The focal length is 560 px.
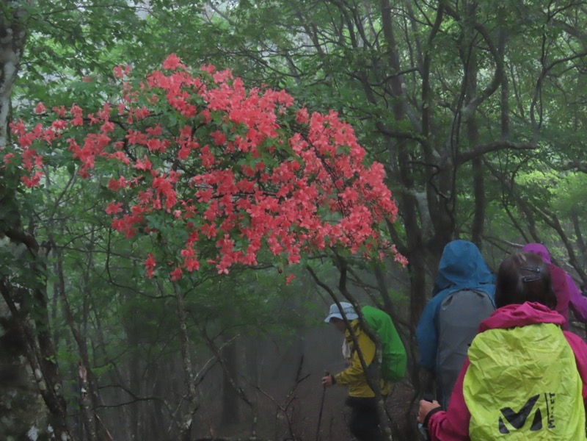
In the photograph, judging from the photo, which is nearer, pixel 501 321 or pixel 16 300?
pixel 501 321

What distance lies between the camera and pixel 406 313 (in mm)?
14945

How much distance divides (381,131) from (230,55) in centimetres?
285

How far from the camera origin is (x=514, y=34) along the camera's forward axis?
7.22m

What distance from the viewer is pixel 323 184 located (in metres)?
3.88

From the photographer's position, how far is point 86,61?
7297mm

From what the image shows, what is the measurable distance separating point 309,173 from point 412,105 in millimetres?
7479

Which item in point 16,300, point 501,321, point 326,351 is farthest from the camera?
point 326,351

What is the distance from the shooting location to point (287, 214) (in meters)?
3.34

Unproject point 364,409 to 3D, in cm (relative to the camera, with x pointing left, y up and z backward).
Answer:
(-62, -165, -492)

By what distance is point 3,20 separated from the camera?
4547 mm

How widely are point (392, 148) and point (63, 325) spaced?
688cm

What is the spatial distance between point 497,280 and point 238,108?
177 centimetres

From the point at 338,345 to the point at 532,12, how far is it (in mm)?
20632

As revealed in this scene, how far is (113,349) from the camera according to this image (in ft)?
42.6

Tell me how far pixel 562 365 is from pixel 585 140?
30.4 feet

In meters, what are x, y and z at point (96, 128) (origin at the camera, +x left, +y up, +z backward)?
(1.16, 0.54, -3.31)

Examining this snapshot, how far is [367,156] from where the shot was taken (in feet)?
18.7

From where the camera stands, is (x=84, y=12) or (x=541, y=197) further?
(x=541, y=197)

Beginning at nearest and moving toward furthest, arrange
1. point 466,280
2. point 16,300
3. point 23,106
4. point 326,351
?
point 466,280 < point 16,300 < point 23,106 < point 326,351

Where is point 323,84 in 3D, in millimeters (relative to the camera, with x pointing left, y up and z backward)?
(-380, 1730, -7207)

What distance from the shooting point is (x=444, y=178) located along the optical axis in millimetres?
7789

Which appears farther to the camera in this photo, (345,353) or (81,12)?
(81,12)
